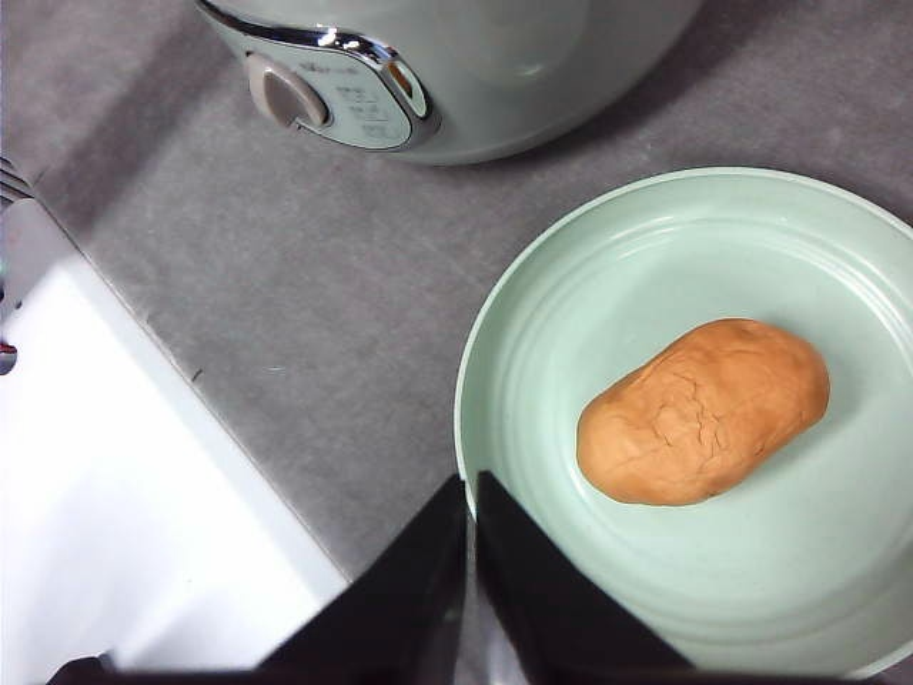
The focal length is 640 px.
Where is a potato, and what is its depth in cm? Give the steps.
Position in the image: (676, 434)
Endpoints: (598, 488), (806, 341)
Apparent size = sqrt((806 - 598)^2 + (488 - 341)^2) = 255 px
Actual size: about 8.7 cm
Distance from the camera = focal length * actual size / apparent size = 640 * 8.7 / 255 = 21.8 cm
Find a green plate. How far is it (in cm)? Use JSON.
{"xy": [785, 574], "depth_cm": 24.1}
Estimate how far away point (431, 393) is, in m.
0.314
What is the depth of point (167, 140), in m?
0.421
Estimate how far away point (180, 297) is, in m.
0.383
